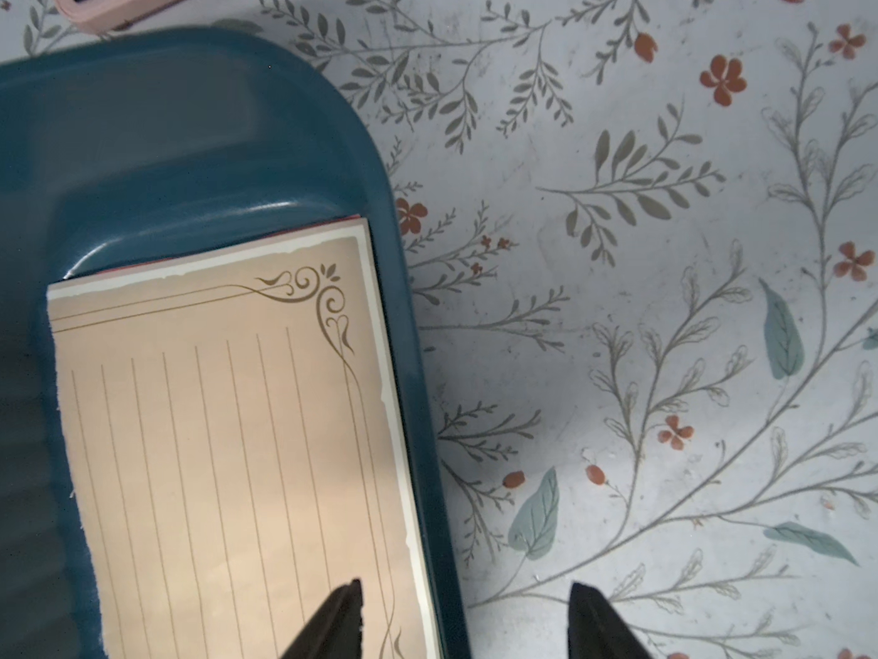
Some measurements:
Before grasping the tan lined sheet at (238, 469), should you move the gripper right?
No.
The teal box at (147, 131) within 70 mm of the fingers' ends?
No.
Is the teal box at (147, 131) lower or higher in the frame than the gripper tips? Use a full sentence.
The teal box at (147, 131) is higher in the frame.
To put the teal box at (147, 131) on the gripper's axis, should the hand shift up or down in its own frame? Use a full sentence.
To aim directly at the teal box at (147, 131), the end effector must shift, in its own frame, up.
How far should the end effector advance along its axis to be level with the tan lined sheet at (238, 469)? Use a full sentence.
The tan lined sheet at (238, 469) lies ahead of the gripper tips, along the gripper axis, by 6.2 cm.
